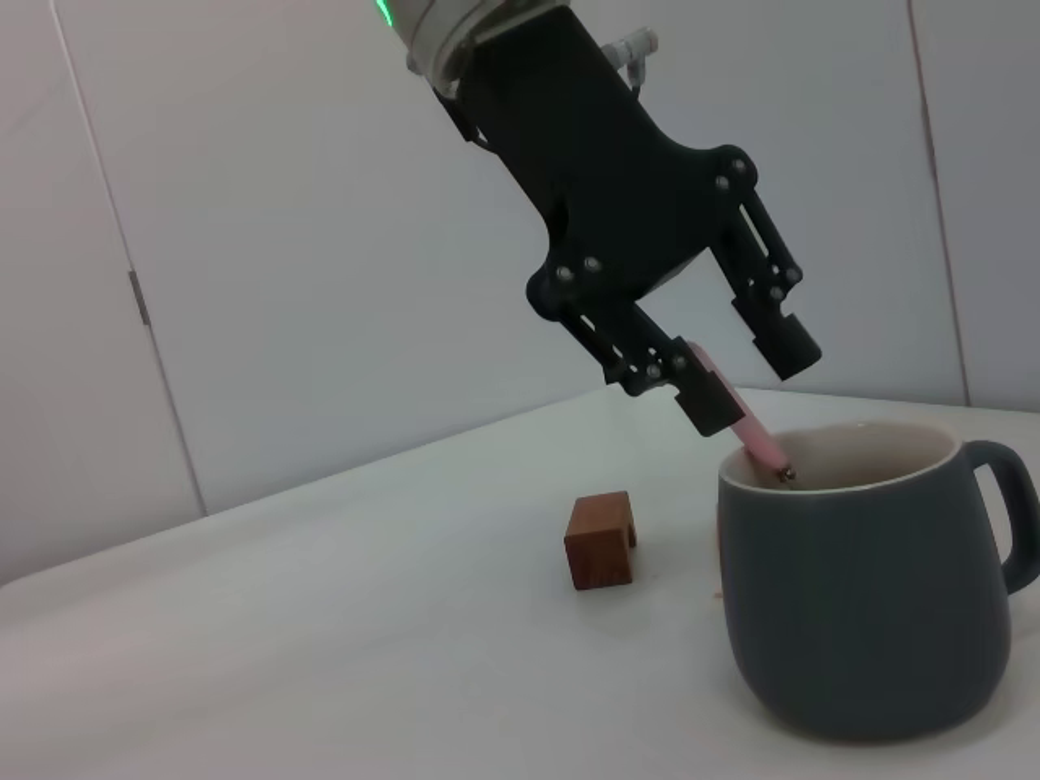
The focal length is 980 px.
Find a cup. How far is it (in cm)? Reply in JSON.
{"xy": [868, 584], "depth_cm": 30.4}
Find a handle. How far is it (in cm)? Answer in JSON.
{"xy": [1001, 459], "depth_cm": 35.5}
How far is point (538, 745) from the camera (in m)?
0.370
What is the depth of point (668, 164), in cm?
33.3
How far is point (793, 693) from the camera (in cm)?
32.7
